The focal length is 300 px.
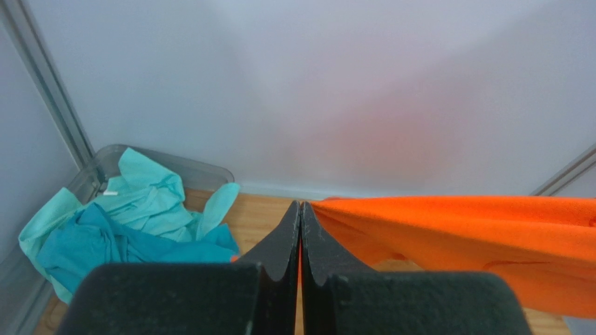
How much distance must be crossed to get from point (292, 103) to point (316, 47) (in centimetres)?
12.5

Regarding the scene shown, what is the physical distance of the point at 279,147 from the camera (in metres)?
0.70

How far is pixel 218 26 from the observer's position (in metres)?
0.49

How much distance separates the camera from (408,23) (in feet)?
1.61

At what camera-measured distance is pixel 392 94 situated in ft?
1.94

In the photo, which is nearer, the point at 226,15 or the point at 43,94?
the point at 226,15

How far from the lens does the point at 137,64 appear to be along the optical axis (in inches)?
21.44

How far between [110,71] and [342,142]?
1.580ft

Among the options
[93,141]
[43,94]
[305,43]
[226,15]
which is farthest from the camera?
[93,141]

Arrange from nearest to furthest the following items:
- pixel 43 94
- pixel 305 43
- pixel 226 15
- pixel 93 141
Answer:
pixel 226 15 < pixel 305 43 < pixel 43 94 < pixel 93 141

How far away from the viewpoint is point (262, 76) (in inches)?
22.19

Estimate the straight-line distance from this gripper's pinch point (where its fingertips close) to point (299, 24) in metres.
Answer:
0.43

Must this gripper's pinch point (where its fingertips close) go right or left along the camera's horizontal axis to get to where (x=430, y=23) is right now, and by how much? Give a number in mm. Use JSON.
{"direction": "right", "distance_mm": 210}

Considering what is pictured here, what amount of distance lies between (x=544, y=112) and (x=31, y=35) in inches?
38.08

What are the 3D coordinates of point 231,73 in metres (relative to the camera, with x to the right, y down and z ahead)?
(-0.131, -0.179, 0.558)

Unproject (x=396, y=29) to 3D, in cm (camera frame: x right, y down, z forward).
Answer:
(15.7, -23.4, 49.9)

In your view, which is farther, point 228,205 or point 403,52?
point 228,205

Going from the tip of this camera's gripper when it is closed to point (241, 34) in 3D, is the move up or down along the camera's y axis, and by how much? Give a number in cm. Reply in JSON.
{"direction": "up", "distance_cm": 24.8}

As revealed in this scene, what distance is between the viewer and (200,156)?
2.354ft

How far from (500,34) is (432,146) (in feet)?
0.85

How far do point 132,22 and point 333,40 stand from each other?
1.092 ft

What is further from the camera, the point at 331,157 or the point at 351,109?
the point at 331,157

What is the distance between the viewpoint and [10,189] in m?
0.51

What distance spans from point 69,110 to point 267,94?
1.330 feet

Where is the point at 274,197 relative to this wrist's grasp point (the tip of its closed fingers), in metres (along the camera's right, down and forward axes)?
(-0.072, 0.051, 0.629)

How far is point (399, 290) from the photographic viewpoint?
3.2 centimetres

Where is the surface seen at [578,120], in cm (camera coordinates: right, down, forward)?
(59.0, -10.7, 63.9)
